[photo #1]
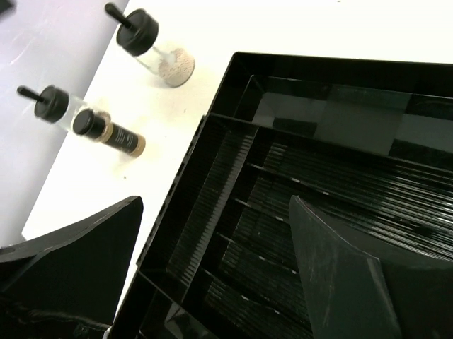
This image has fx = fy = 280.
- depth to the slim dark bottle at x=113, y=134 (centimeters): 42
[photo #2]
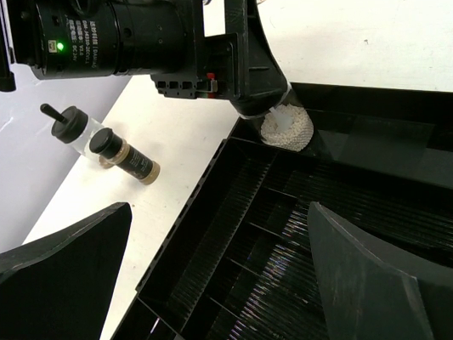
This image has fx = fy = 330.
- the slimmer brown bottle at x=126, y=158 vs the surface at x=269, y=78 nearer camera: surface at x=269, y=78
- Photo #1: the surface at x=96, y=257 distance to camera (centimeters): 10
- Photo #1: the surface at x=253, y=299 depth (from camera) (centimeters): 30
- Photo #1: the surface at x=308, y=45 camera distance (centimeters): 36
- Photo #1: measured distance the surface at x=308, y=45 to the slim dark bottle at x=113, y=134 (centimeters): 30
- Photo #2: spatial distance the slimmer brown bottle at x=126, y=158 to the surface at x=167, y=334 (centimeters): 24
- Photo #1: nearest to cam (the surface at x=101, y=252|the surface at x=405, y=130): surface at x=101, y=252
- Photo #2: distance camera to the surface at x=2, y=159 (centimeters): 64
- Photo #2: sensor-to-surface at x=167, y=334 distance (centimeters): 37
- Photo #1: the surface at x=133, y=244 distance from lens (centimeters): 14
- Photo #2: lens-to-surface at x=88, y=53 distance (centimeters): 22
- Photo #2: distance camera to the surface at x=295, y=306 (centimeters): 31
